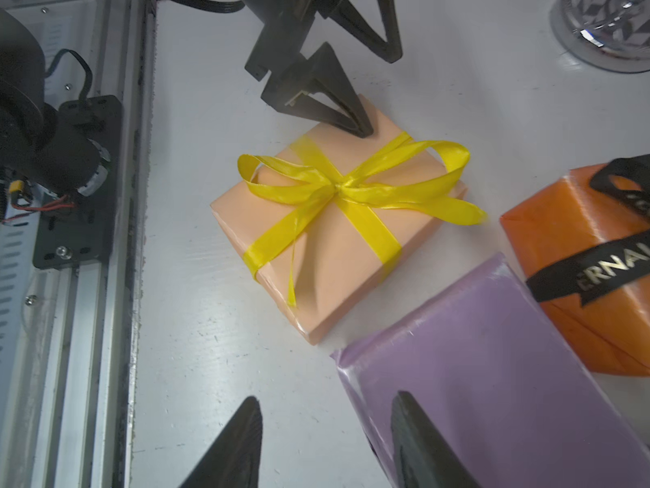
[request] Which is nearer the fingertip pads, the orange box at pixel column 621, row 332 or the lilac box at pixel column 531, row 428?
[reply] Closest is the lilac box.
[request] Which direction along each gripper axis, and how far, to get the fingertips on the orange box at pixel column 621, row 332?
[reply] Move 210 mm to the right, 37 mm down and 78 mm forward.
